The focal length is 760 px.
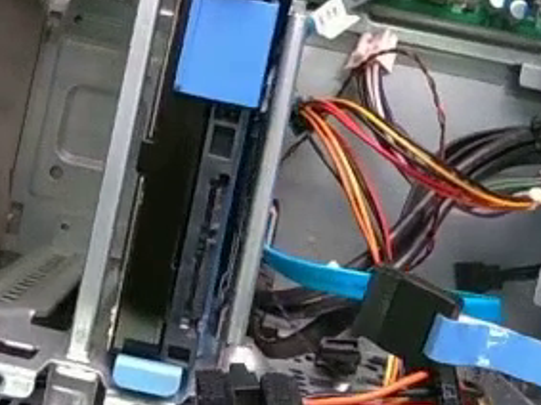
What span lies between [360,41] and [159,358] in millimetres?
188

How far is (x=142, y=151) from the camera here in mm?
188

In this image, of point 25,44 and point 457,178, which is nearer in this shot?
point 457,178

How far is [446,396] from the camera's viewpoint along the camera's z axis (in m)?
0.18

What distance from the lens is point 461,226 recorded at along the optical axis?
0.35m

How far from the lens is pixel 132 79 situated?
0.607 feet

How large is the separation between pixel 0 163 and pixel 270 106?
0.15 meters

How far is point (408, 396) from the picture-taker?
0.18m

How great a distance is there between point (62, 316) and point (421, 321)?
0.448 feet

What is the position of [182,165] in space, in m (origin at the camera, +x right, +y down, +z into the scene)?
(-0.022, -0.010, 0.189)

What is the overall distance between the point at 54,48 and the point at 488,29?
192 mm

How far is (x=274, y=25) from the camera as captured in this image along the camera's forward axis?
0.600 ft

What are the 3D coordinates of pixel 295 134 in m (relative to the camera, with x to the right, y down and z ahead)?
(0.010, -0.030, 0.330)

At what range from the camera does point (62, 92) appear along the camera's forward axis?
13.05 inches

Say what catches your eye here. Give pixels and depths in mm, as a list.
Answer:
- grey drive cage (37, 224): 337 mm
- disk (215, 155): 190 mm

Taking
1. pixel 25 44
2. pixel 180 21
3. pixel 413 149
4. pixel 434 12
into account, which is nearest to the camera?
pixel 180 21

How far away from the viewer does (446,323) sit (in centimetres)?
13.6

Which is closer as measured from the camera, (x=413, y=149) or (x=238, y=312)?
(x=238, y=312)
